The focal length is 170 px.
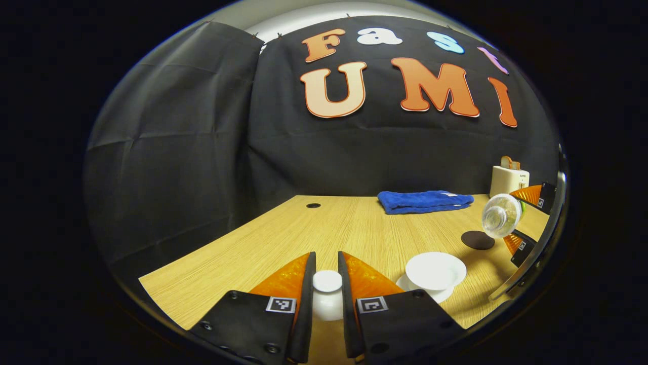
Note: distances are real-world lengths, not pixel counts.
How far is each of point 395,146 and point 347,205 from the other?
1.142ft

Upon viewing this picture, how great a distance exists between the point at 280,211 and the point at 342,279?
548 millimetres

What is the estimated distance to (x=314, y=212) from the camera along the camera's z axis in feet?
1.936

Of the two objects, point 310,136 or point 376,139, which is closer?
point 376,139

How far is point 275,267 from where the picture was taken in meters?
0.265

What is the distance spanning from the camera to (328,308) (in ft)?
0.236

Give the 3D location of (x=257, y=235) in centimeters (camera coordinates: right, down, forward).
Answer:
(-18.2, 15.7, 40.0)

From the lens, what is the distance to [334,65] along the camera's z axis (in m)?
0.608

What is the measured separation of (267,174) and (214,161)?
13.19 inches

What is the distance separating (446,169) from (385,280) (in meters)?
0.689

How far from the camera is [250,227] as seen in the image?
0.455 meters

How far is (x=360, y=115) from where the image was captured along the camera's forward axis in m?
0.636

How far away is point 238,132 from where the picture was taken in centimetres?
68.1

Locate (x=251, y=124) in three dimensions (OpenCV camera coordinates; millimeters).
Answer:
(-413, -396, 800)

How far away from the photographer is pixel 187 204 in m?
0.437

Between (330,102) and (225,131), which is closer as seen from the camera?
(225,131)

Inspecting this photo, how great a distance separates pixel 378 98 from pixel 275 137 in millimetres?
558

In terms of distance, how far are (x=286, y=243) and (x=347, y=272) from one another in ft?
1.002

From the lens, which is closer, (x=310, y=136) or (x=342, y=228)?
(x=342, y=228)

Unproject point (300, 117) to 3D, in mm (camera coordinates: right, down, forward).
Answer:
(-116, -384, 741)

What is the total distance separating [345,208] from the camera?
24.20 inches

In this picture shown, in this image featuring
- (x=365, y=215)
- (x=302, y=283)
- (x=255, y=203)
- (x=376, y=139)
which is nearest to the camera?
(x=302, y=283)

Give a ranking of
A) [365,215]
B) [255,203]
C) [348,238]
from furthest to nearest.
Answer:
[255,203] > [365,215] > [348,238]
